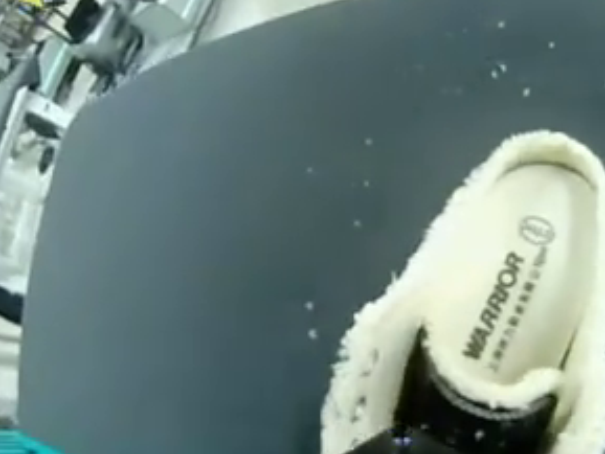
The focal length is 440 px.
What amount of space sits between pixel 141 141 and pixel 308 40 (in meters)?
0.196

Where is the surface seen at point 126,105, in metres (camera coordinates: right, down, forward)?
(-0.208, -0.142, 0.473)

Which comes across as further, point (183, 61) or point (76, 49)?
point (76, 49)

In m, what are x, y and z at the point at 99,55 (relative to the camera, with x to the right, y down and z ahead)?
(-1.061, -0.871, 1.961)

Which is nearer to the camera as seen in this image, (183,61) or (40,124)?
(183,61)

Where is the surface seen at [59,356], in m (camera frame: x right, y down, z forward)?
(-0.266, 0.125, 0.408)

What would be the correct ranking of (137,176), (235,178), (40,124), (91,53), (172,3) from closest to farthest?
(235,178) < (137,176) < (40,124) < (172,3) < (91,53)

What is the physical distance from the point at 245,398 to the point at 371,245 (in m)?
0.124

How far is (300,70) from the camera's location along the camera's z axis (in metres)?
0.328

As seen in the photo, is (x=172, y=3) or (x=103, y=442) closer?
(x=103, y=442)

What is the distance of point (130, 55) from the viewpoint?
6.499 feet

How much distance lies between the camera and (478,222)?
0.577ft

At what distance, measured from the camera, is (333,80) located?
0.305m

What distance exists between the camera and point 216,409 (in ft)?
0.901

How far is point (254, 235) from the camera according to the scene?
0.298m

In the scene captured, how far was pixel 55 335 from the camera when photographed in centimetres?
42.3

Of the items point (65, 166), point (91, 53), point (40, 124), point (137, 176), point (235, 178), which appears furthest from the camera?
point (91, 53)

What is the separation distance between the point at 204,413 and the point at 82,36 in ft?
7.546

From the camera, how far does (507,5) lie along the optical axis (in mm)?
251

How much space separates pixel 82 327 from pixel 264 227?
0.237m

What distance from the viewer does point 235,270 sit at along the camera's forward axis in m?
0.298

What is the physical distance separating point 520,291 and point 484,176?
2.02 inches

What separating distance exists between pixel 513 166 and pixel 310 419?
0.174 metres
